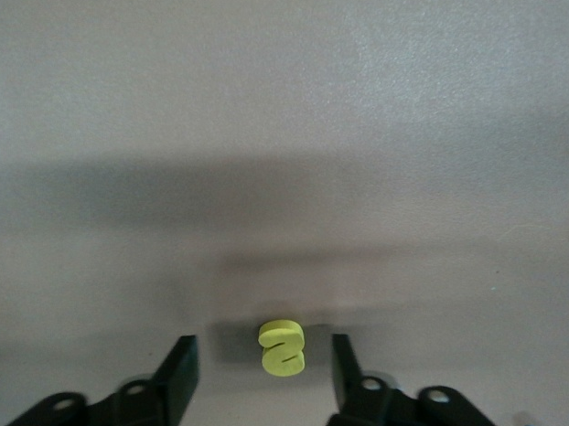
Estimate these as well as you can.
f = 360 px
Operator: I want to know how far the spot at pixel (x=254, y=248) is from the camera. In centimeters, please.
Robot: approximately 15.2 centimeters
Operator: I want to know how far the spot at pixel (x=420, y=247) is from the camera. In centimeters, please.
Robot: approximately 15.0 centimeters
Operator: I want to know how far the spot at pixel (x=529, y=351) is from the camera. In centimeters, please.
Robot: approximately 16.0 centimeters
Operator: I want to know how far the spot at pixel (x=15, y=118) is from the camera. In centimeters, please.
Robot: approximately 14.1 centimeters
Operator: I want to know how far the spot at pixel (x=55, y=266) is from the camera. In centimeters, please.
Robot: approximately 15.6 centimeters
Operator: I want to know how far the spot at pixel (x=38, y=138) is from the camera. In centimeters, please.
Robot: approximately 14.3 centimeters
